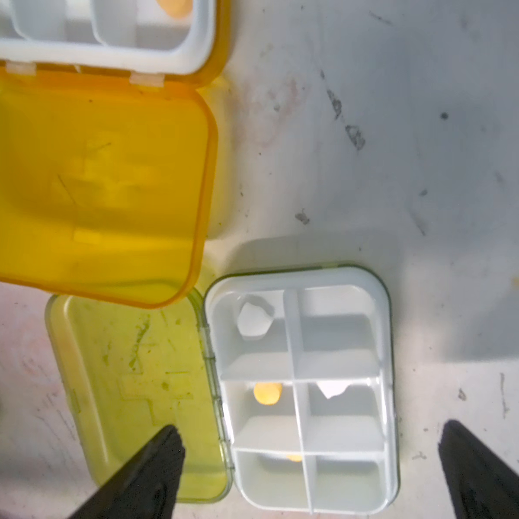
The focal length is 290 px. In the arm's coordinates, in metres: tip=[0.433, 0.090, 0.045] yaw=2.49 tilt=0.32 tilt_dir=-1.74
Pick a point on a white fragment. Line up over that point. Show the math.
White fragment: pixel (254, 319)
Going straight down, the gripper lands at: (315, 380)
Offset right in the picture: about -0.026 m
Offset up in the picture: about 0.024 m
Picture right, in the arm's axes = (cos(yaw), sin(yaw)) = (cos(2.49), sin(2.49)) = (-0.795, 0.606)
Picture up, in the arm's axes = (-sin(yaw), cos(yaw)) = (-0.606, -0.795)
Move = offset right * picture right + offset up * picture up = -0.026 * (-0.795, 0.606) + 0.024 * (-0.606, -0.795) = (0.006, -0.035) m
Goal = tip + move = (0.433, 0.090) + (0.006, -0.035) = (0.439, 0.055) m
Distance to move = sqrt(0.006^2 + (-0.035)^2) = 0.036 m
Lined up before moving (within 0.02 m)? 0.036 >= 0.02, so no
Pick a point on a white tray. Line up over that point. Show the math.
White tray: pixel (327, 339)
Going straight down, the gripper lands at: (315, 380)
Offset right in the picture: about 0.005 m
Offset up in the picture: about 0.018 m
Picture right, in the arm's axes = (cos(yaw), sin(yaw)) = (cos(2.49), sin(2.49)) = (-0.795, 0.606)
Picture up, in the arm's axes = (-sin(yaw), cos(yaw)) = (-0.606, -0.795)
Move = offset right * picture right + offset up * picture up = 0.005 * (-0.795, 0.606) + 0.018 * (-0.606, -0.795) = (-0.015, -0.011) m
Goal = tip + move = (0.433, 0.090) + (-0.015, -0.011) = (0.418, 0.079) m
Distance to move = sqrt((-0.015)^2 + (-0.011)^2) = 0.019 m
Lined up before moving (within 0.02 m)? 0.019 < 0.02, so yes
